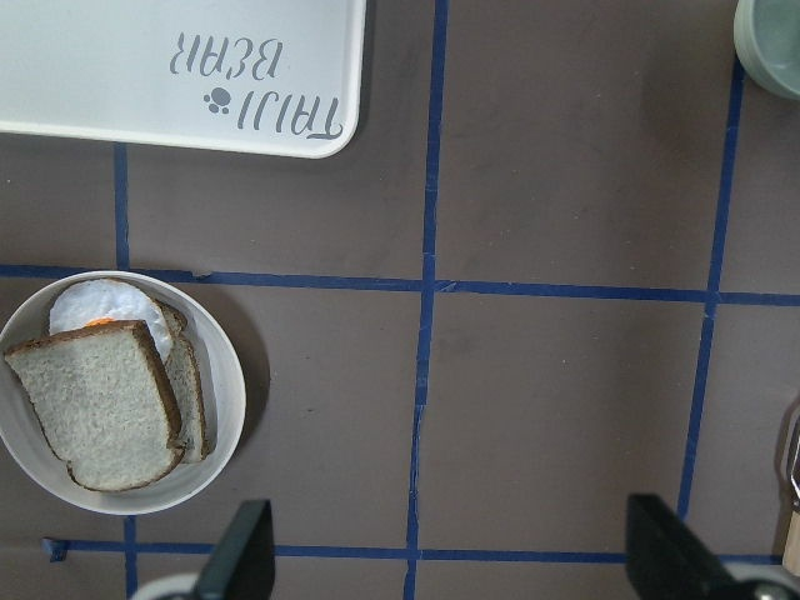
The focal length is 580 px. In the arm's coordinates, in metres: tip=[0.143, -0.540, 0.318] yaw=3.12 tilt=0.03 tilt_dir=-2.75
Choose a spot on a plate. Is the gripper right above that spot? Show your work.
Plate: pixel (218, 363)
Spot straight below the gripper: (406, 332)
Gap right in the picture ≈ -0.156 m
Gap up in the picture ≈ -0.021 m
Picture right, in the arm's axes = (cos(yaw), sin(yaw)) = (cos(3.12), sin(3.12)) = (-1.000, 0.022)
Picture up, in the arm's axes = (-sin(yaw), cos(yaw)) = (-0.022, -1.000)
Move = gap right × picture right + gap up × picture up = -0.156 × (-1.000, 0.022) + (-0.021) × (-0.022, -1.000) = (0.156, 0.018) m
Goal = tip + move = (0.143, -0.540) + (0.156, 0.018) = (0.299, -0.522) m
Distance to move = √(0.156² + 0.018²) = 0.157 m
Lined up (within 0.02 m)? 0.157 ≥ 0.02, so no
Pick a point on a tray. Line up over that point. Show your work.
Tray: pixel (240, 75)
Spot straight below the gripper: (406, 332)
Gap right in the picture ≈ -0.122 m
Gap up in the picture ≈ 0.202 m
Picture right, in the arm's axes = (cos(yaw), sin(yaw)) = (cos(3.12), sin(3.12)) = (-1.000, 0.022)
Picture up, in the arm's axes = (-sin(yaw), cos(yaw)) = (-0.022, -1.000)
Move = gap right × picture right + gap up × picture up = -0.122 × (-1.000, 0.022) + 0.202 × (-0.022, -1.000) = (0.118, -0.205) m
Goal = tip + move = (0.143, -0.540) + (0.118, -0.205) = (0.261, -0.745) m
Distance to move = √(0.118² + (-0.205)²) = 0.237 m
Lined up already (within 0.02 m)? 0.237 ≥ 0.02, so no
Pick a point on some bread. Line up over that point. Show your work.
Bread: pixel (95, 381)
Spot straight below the gripper: (406, 332)
Gap right in the picture ≈ -0.235 m
Gap up in the picture ≈ -0.025 m
Picture right, in the arm's axes = (cos(yaw), sin(yaw)) = (cos(3.12), sin(3.12)) = (-1.000, 0.022)
Picture up, in the arm's axes = (-sin(yaw), cos(yaw)) = (-0.022, -1.000)
Move = gap right × picture right + gap up × picture up = -0.235 × (-1.000, 0.022) + (-0.025) × (-0.022, -1.000) = (0.236, 0.020) m
Goal = tip + move = (0.143, -0.540) + (0.236, 0.020) = (0.379, -0.520) m
Distance to move = √(0.236² + 0.020²) = 0.237 m
Lined up already (within 0.02 m)? 0.237 ≥ 0.02, so no
